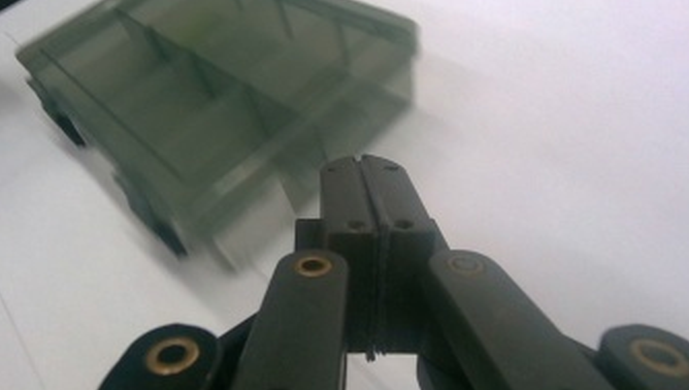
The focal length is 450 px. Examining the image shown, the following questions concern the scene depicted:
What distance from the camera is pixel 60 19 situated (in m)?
0.37

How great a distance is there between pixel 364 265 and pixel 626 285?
131 mm

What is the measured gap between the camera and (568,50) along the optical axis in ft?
0.78

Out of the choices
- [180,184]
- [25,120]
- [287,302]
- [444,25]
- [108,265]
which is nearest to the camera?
[287,302]

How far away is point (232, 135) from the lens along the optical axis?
181 mm

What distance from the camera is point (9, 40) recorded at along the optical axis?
0.37 metres

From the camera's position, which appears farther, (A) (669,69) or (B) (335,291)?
(A) (669,69)

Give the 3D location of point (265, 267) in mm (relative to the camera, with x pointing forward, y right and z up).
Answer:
(193, -34, -31)

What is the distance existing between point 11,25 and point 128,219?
30.4cm

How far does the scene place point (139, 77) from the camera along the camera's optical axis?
258 mm

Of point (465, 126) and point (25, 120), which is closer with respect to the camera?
point (465, 126)

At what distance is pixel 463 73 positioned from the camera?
0.24m

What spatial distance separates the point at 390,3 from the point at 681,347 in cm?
27.4

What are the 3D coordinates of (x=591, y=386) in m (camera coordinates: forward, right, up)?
(0.050, 0.026, -0.020)

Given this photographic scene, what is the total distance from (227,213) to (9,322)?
0.422 ft

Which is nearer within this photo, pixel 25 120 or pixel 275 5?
pixel 275 5

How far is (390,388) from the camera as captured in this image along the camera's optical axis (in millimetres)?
158

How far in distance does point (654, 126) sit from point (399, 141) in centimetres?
11.0

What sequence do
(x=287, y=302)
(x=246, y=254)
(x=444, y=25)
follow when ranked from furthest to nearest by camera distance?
(x=444, y=25) → (x=246, y=254) → (x=287, y=302)

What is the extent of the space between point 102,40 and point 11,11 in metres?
0.22

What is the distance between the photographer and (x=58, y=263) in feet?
0.70

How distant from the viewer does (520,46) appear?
245 millimetres

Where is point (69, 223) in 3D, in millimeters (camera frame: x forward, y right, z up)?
(229, -145, -15)
